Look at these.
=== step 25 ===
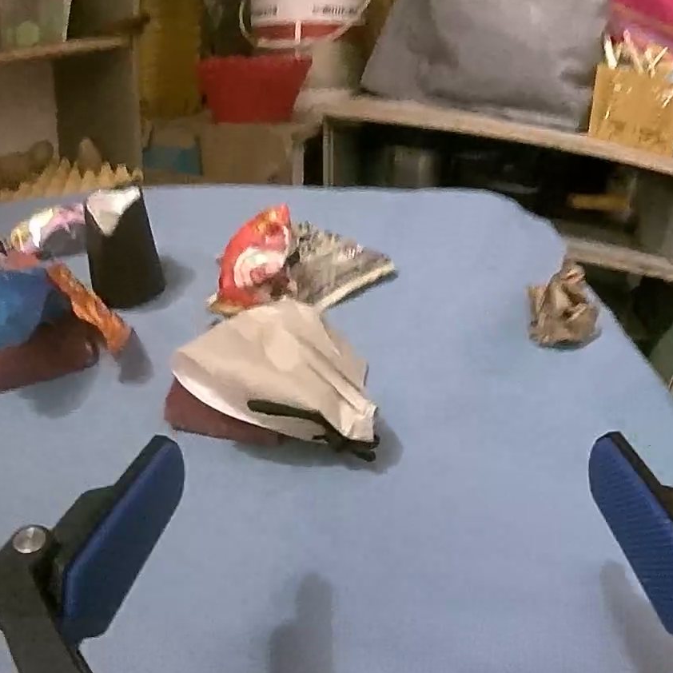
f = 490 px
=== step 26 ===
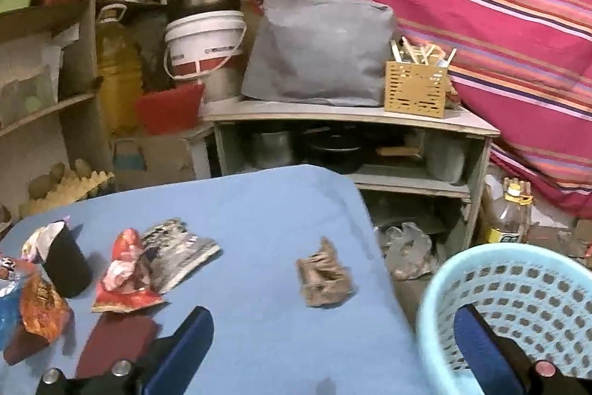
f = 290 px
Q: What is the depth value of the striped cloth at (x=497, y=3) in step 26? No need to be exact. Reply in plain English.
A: Depth: 28 inches.
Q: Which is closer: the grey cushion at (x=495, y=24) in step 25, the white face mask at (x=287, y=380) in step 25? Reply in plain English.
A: The white face mask is closest.
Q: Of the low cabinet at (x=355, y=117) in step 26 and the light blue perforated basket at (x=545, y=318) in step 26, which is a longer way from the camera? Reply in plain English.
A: I'd go with the low cabinet.
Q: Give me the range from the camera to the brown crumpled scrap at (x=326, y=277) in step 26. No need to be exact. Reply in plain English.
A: Somewhere near 9 inches.
